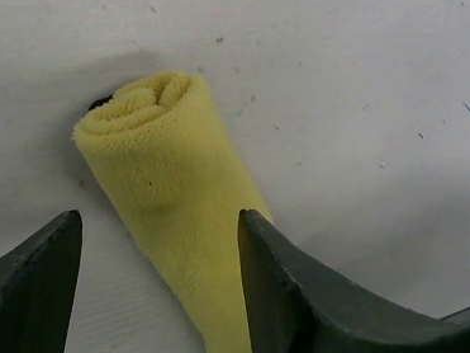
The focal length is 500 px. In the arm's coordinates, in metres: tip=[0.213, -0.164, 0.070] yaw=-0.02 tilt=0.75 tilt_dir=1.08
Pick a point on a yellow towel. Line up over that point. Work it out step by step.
Yellow towel: pixel (158, 151)
Where the gripper would land: (128, 185)
Error right in the picture ≈ 0.010 m
Error up in the picture ≈ 0.012 m
Picture right, in the arm's axes = (cos(yaw), sin(yaw)) = (cos(-0.02), sin(-0.02)) = (1.000, -0.020)
Picture up, in the arm's axes = (-sin(yaw), cos(yaw)) = (0.020, 1.000)
Move = error right × picture right + error up × picture up = 0.010 × (1.000, -0.020) + 0.012 × (0.020, 1.000) = (0.010, 0.012) m
Goal = tip + move = (0.213, -0.164) + (0.010, 0.012) = (0.223, -0.152) m
Length of the move = √(0.010² + 0.012²) = 0.016 m
Lined up already (within 0.02 m)? 0.016 < 0.02, so yes
